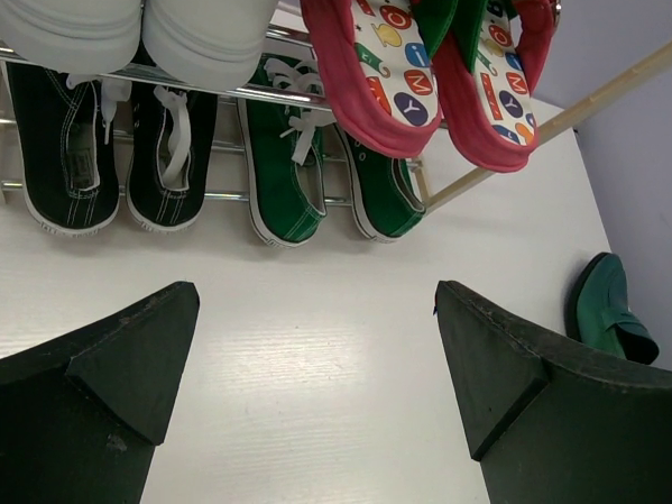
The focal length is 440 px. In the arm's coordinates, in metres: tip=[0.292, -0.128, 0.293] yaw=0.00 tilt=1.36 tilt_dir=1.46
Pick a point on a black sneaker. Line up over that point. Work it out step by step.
Black sneaker: at (174, 119)
Where the gripper would land: (175, 386)
Offset right in the picture ≈ -0.047 m
Offset up in the picture ≈ 0.190 m
Picture right, in the arm's axes = (cos(yaw), sin(yaw)) = (cos(0.00), sin(0.00)) = (1.000, 0.000)
Picture up, in the arm's axes = (-sin(yaw), cos(yaw)) = (0.000, 1.000)
Move = offset right × picture right + offset up × picture up = -0.047 × (1.000, 0.000) + 0.190 × (0.000, 1.000) = (-0.047, 0.190) m
Target = tip + move = (0.292, -0.128) + (-0.047, 0.190) = (0.245, 0.062) m
Distance to move = √((-0.047)² + 0.190²) = 0.196 m
Already lined up (within 0.02 m)? 0.196 ≥ 0.02, so no
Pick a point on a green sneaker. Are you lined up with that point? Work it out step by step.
Green sneaker: at (388, 209)
Where the gripper would land: (175, 386)
Offset right in the picture ≈ 0.174 m
Offset up in the picture ≈ 0.176 m
Picture right, in the arm's axes = (cos(yaw), sin(yaw)) = (cos(0.00), sin(0.00)) = (1.000, 0.000)
Picture up, in the arm's axes = (-sin(yaw), cos(yaw)) = (0.000, 1.000)
Move = offset right × picture right + offset up × picture up = 0.174 × (1.000, 0.000) + 0.176 × (0.000, 1.000) = (0.174, 0.176) m
Target = tip + move = (0.292, -0.128) + (0.174, 0.176) = (0.466, 0.048) m
Distance to move = √(0.174² + 0.176²) = 0.247 m
Lined up (within 0.02 m)? 0.247 ≥ 0.02, so no
